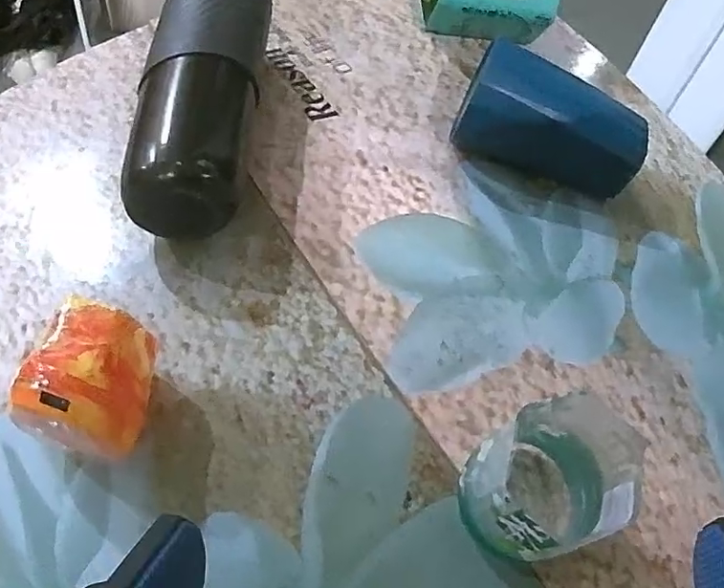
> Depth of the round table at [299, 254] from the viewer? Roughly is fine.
13 inches
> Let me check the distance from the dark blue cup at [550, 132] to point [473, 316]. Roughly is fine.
5 inches
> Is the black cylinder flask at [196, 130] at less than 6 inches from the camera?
nope
